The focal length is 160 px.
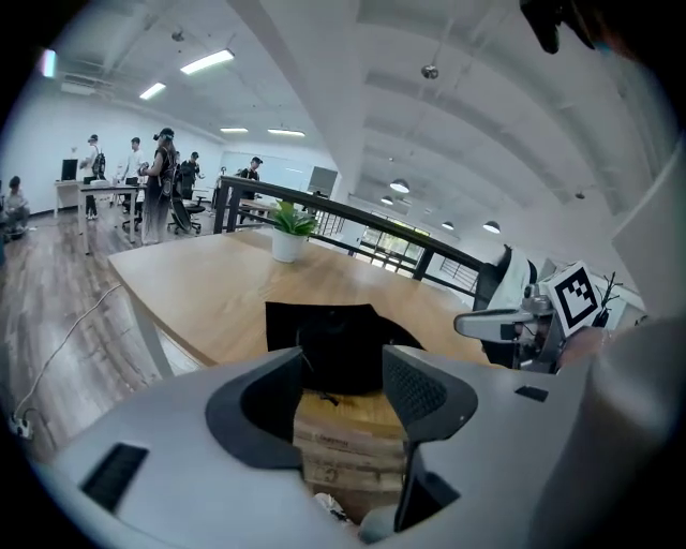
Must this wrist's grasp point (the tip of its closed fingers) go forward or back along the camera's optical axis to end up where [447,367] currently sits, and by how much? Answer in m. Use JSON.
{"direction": "back", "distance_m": 0.043}

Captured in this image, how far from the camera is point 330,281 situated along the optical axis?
49.0cm

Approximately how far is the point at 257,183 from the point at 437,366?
4.142ft

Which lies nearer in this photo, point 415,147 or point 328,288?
point 328,288

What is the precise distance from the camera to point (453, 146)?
283.4 centimetres

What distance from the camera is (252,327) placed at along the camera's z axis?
8.87 inches

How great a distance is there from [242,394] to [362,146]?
5463mm

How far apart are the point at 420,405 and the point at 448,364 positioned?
2.8 cm

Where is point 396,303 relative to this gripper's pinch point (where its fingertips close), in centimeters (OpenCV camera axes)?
(15.8, 5.4, 38.0)

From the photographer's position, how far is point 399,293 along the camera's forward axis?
59.2 cm

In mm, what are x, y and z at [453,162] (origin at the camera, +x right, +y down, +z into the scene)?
(2936, -2859, 3333)

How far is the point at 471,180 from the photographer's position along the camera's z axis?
3632mm

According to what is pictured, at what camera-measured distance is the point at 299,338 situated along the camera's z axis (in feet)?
0.74

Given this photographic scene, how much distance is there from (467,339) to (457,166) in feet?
16.55

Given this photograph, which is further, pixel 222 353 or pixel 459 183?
pixel 459 183

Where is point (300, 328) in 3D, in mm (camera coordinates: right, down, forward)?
(-68, 95, 247)

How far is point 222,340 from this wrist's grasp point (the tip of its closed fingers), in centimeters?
19.2

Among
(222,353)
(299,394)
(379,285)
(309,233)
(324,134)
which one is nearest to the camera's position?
(299,394)

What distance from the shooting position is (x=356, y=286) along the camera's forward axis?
517 millimetres

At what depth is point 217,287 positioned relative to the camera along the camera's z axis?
27.3 cm

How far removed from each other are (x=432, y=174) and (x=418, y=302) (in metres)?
5.32

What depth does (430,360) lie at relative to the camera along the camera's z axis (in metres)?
0.08

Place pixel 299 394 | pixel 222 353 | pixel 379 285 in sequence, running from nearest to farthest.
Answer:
pixel 299 394
pixel 222 353
pixel 379 285

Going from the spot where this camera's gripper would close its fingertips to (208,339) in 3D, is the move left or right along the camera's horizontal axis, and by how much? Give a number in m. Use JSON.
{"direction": "left", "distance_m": 0.190}

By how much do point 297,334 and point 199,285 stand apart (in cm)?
22.1

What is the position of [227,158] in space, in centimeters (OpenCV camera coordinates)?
(-393.1, -381.6, 416.3)

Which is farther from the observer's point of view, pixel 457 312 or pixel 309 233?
pixel 457 312
